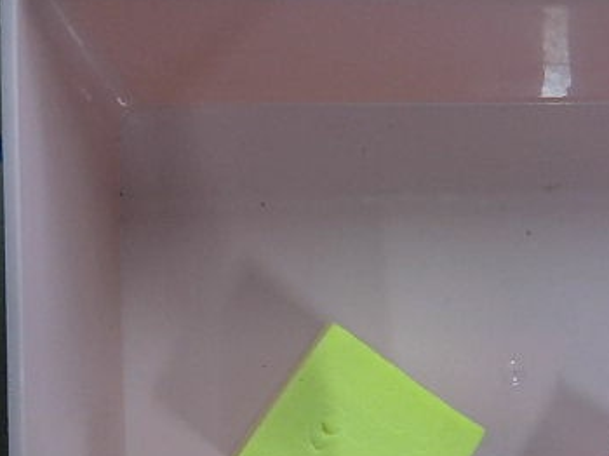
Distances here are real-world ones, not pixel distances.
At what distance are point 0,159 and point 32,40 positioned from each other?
100mm

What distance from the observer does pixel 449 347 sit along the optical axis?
31.8cm

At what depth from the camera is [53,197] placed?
0.24m

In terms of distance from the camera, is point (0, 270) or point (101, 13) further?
point (0, 270)

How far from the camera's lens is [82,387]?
0.855ft

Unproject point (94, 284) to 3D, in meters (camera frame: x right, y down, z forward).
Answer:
(-0.071, 0.020, 0.282)

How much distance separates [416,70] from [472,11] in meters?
0.05

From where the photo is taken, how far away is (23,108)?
22.7 centimetres

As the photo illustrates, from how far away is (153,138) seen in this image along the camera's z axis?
32.7cm

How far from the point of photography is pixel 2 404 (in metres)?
0.31

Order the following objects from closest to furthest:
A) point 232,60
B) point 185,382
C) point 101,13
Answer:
point 101,13
point 232,60
point 185,382

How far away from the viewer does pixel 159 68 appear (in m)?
0.30

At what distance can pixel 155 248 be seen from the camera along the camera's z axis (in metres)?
0.32

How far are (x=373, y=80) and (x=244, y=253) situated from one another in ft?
0.27

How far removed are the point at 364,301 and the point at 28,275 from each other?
13.9cm

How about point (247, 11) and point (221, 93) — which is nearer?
point (247, 11)

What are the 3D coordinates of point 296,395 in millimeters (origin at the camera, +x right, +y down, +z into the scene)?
(-3, 53, 254)

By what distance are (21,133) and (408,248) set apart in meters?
0.16

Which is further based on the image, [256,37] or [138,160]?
[138,160]

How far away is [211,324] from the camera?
1.037ft

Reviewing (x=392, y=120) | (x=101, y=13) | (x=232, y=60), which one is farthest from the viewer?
(x=392, y=120)

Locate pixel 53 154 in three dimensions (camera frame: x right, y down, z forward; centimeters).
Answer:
(-7.3, -2.1, 24.7)

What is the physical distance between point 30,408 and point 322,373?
0.287 feet
